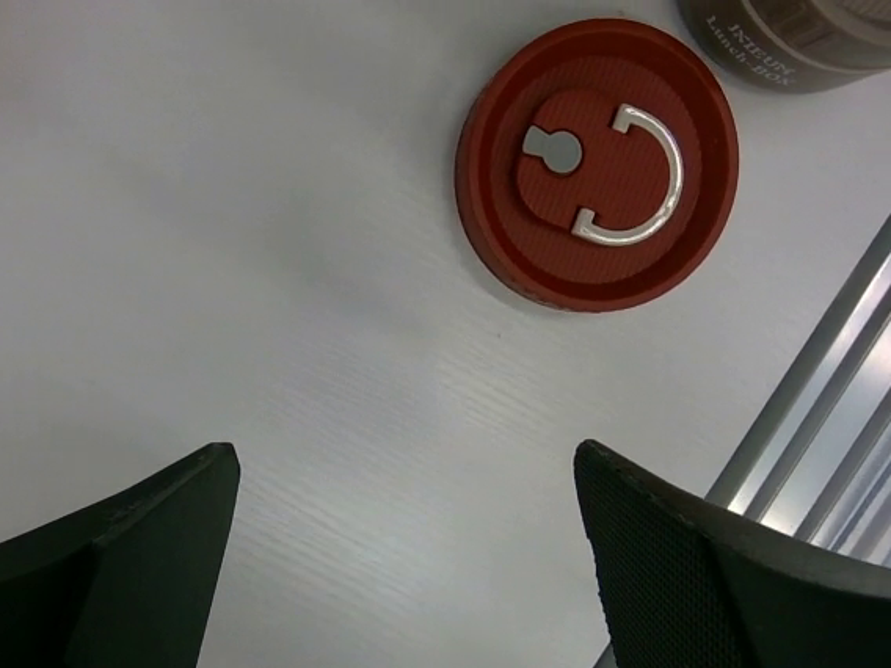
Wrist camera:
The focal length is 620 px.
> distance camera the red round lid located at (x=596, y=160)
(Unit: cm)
Approximately 24.6 cm
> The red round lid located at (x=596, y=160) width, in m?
Approximately 0.115 m
